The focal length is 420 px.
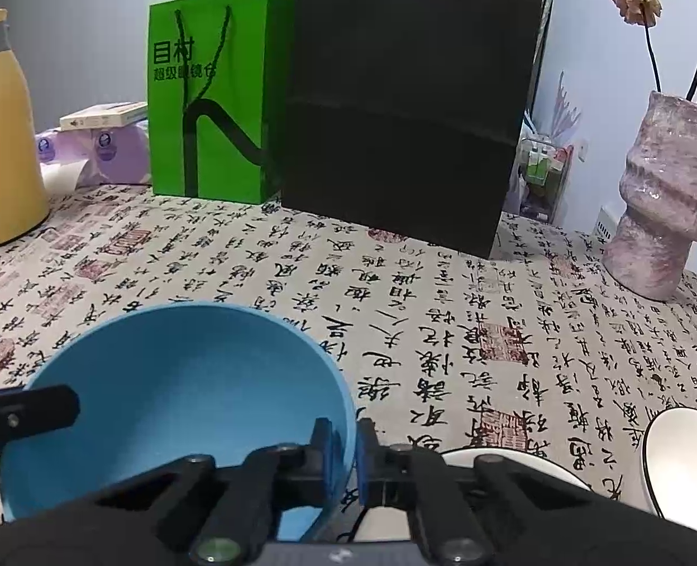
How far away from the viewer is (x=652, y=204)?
37.7cm

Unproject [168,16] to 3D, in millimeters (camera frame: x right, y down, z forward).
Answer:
(-224, -349, 414)

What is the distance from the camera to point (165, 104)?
47.6cm

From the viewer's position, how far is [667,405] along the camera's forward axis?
26.8 centimetres

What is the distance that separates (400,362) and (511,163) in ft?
0.784

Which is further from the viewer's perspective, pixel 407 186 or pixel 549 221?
pixel 549 221

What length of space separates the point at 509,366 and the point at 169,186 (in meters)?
0.482

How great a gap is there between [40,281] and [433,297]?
39.3 centimetres

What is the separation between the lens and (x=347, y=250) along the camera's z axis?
0.428 metres

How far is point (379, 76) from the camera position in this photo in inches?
15.58

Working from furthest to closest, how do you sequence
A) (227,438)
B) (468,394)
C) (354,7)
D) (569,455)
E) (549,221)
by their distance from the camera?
(549,221), (354,7), (468,394), (569,455), (227,438)

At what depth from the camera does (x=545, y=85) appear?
2.292 meters

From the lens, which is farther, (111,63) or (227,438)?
(111,63)

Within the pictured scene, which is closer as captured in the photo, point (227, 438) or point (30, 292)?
point (227, 438)

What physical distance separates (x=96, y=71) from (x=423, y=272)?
342.6cm

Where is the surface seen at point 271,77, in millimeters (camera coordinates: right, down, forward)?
(-90, -248, 448)

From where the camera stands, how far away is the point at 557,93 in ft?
6.647

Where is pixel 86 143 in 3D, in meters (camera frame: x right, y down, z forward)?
(-0.409, -0.235, 0.538)

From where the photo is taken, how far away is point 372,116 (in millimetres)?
419

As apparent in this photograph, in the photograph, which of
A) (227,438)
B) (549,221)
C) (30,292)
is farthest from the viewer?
(549,221)

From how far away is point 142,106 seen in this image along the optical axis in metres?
0.533

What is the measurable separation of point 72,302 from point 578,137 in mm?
2009

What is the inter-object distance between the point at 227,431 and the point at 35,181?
49.4 cm
